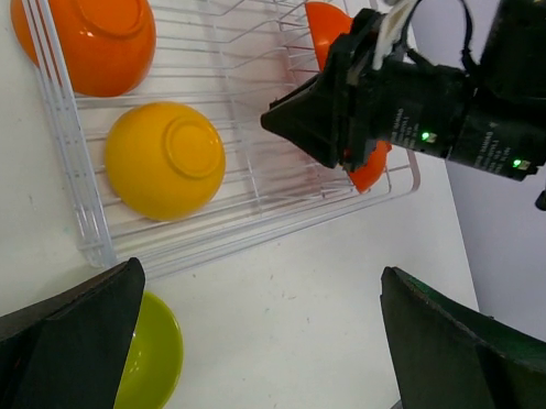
Query: If the yellow bowl seen at [165, 158] gets towed away from the middle of the image, which side goes last, left or right?
Result: Right.
Query: Facing the same way as the lens, would the yellow bowl seen at [165, 158] be off to your right or left?
Result: Left.
